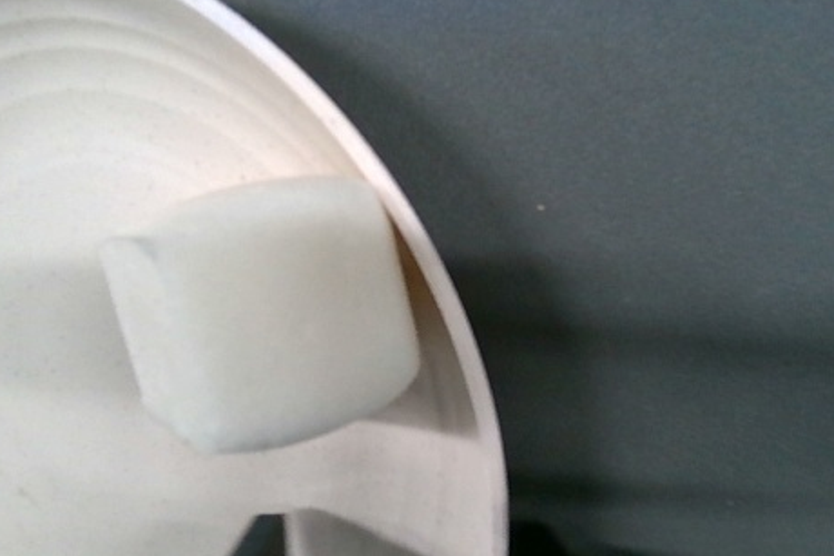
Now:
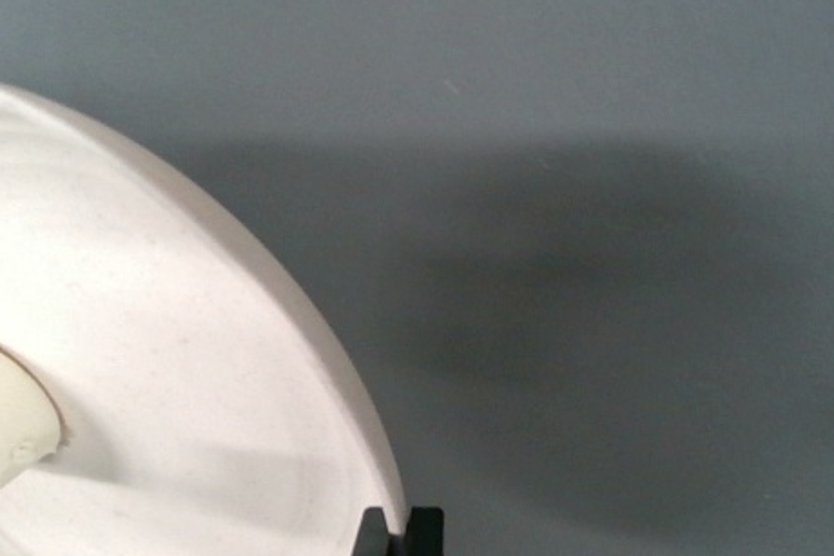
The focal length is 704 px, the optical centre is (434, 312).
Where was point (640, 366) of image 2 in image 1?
[615, 162]
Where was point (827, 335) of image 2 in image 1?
out of view
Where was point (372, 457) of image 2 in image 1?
moved
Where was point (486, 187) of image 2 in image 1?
out of view
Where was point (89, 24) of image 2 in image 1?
out of view
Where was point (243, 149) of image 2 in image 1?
out of view
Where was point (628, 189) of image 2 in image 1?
out of view
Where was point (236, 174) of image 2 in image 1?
out of view
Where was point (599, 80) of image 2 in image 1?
out of view
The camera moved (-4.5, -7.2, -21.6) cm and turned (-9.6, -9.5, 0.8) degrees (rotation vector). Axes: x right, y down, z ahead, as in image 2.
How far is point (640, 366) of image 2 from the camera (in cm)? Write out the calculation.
In image 1: (615, 162)
Lens distortion: small
Corrected for the turn = (615, 162) rotated by (9.6, 9.5, -0.8) degrees = (757, 15)
Disparity in y = 15 - 366 = -351 px
Pixels from centre = 15 - 312 = -297 px
Depth = (focal length * move down - pixels from centre * move ahead) / disparity = (704 * (-7.2) - (-297) * (-21.6)) / (-351) = (-5068.8 - 6415.2) / (-351) = -11484 / (-351) = 32.7 cm
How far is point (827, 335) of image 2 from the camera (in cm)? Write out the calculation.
In image 1: out of view, so can't triangulate
Depth ~ 28.5 cm
